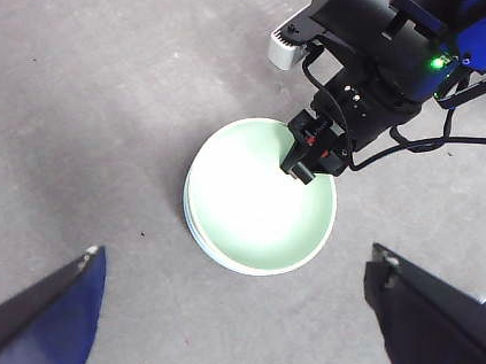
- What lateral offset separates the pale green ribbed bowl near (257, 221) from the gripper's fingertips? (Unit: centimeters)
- right 1.9 cm
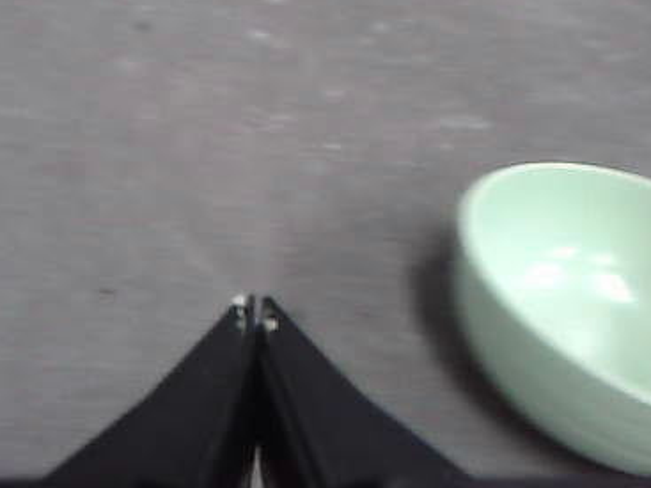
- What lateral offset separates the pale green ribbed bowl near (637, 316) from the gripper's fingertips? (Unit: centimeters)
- right 15.7 cm
